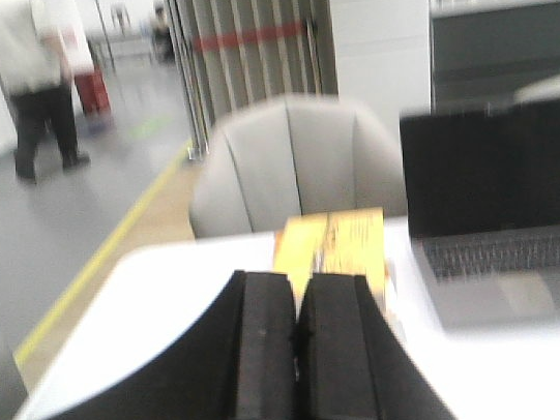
Work out how far the spot at pixel (x=177, y=317) is from the camera's viewpoint. [inches] Return JSON.
Answer:
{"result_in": 28.1}
How far back from the lens is the spot at pixel (x=390, y=336)? [inches] Return JSON.
Answer:
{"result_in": 3.6}
how far is the spot at pixel (x=269, y=382) from the spot at pixel (x=345, y=253) in real life
[inches] Return JSON.
Answer:
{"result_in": 23.2}
Work out how much farther the spot at pixel (x=256, y=255) lies from the camera than the spot at pixel (x=269, y=382) does. [inches] Return JSON.
Answer:
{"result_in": 29.9}
The spot at pixel (x=345, y=253) or the spot at pixel (x=392, y=256): which one is farther away from the camera? Return JSON.
Answer:
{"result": "spot at pixel (x=392, y=256)"}
Please determine how far apart the spot at pixel (x=470, y=165) and the spot at pixel (x=392, y=256) are. [inches] Return JSON.
Answer:
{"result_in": 7.0}
